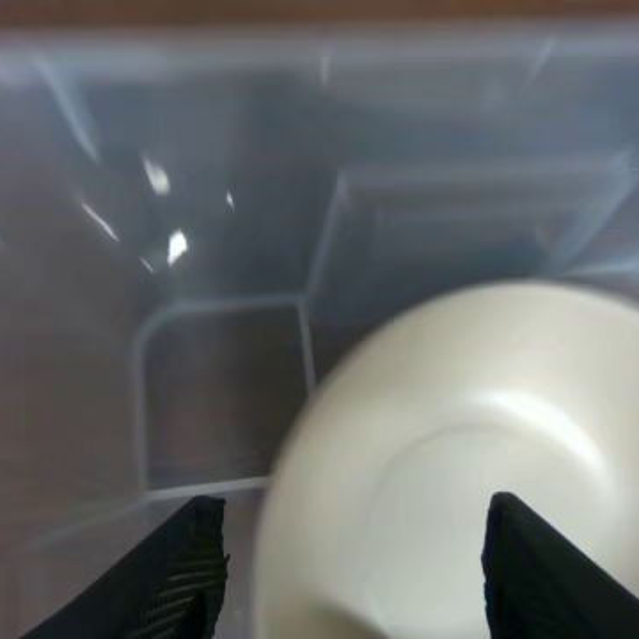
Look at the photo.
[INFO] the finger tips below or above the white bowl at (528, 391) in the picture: below
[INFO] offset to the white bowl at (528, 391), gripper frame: 0.07 m right, 0.04 m down, 0.10 m forward
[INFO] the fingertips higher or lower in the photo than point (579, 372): lower
